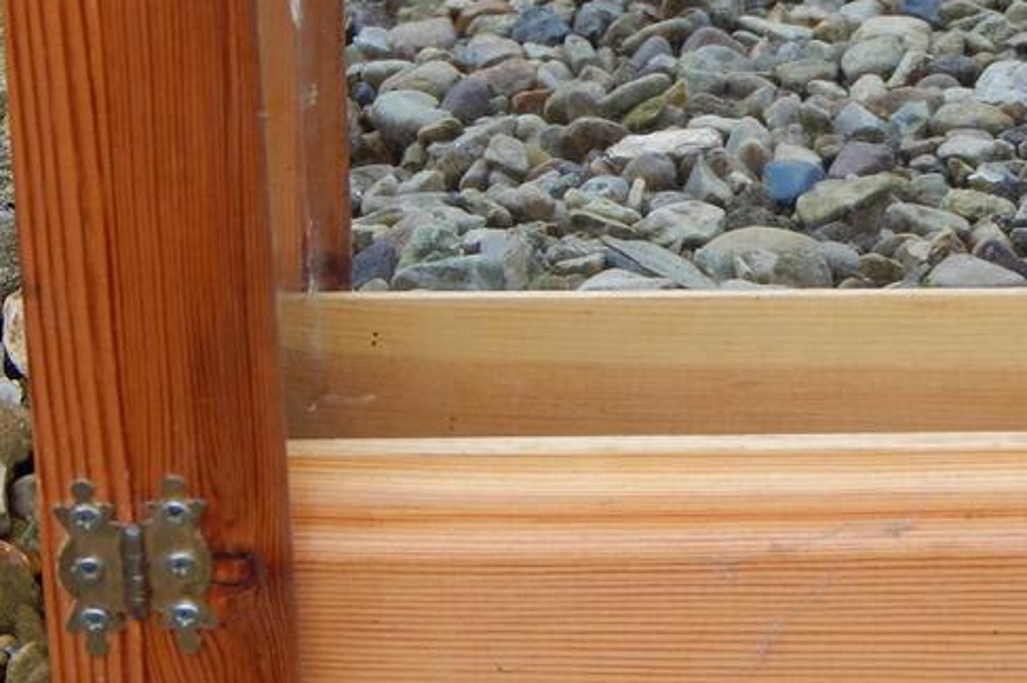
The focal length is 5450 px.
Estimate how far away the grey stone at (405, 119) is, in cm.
148.9
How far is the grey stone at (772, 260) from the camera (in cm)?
151.1
